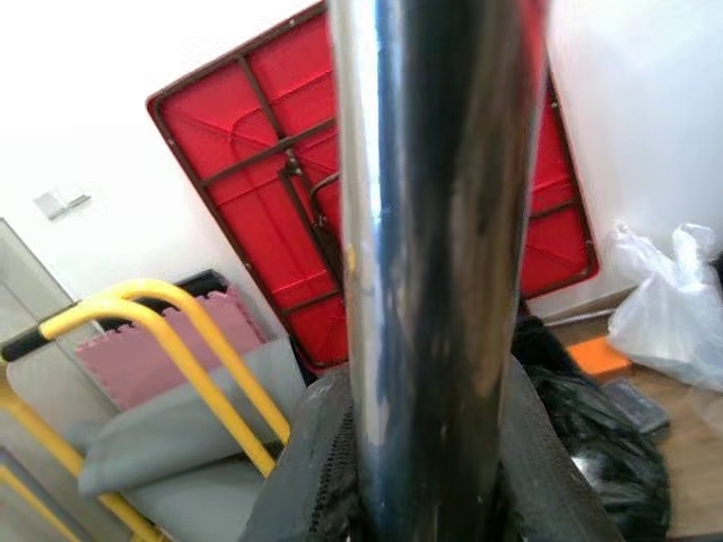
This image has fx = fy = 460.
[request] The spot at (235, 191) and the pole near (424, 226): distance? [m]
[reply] 1.142m.
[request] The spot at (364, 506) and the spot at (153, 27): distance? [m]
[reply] 1.227m.
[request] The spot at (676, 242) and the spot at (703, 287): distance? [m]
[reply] 0.116m.
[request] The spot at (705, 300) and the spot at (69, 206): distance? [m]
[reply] 1.558m.
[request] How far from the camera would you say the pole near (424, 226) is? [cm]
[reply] 5.3cm.
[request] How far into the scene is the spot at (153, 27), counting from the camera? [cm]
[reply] 104.0cm.
